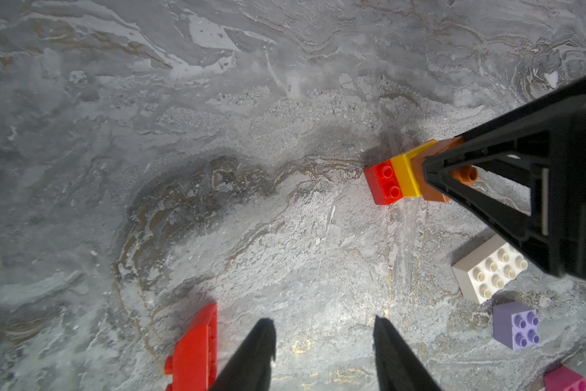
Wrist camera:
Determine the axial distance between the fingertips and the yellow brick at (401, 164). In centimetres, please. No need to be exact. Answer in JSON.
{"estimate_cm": 11}
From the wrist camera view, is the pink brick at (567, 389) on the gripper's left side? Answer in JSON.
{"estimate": false}
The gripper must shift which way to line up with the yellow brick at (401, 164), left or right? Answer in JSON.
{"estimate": "right"}
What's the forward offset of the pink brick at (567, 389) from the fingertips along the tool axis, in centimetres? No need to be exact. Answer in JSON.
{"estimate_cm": 7}
